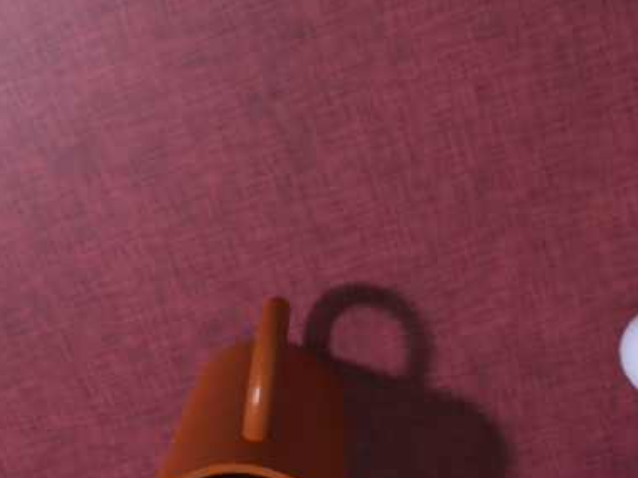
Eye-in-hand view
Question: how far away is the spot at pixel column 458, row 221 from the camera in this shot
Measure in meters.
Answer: approx. 0.353 m

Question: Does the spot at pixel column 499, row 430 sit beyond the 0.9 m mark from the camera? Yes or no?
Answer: no

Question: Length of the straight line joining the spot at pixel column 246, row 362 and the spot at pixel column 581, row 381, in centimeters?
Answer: approx. 14.7 cm

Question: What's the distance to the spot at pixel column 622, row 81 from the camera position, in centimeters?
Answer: approx. 33.7 cm

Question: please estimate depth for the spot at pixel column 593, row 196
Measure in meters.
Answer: approx. 0.349 m

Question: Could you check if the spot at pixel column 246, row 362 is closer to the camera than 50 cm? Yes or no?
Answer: yes

